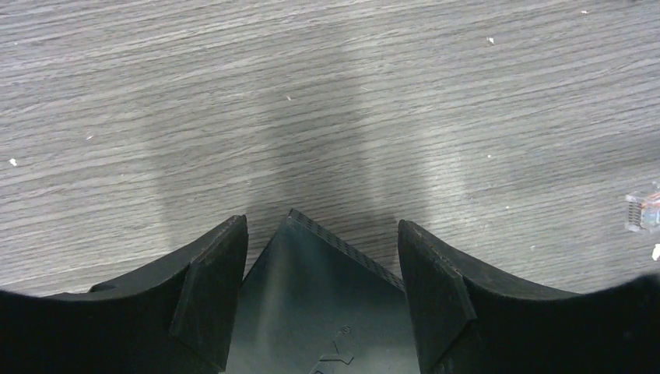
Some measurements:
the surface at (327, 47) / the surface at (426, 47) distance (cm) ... 4.5
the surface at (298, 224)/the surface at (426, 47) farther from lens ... surface at (426, 47)
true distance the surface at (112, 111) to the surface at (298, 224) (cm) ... 10.1
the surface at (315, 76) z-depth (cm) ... 15.1
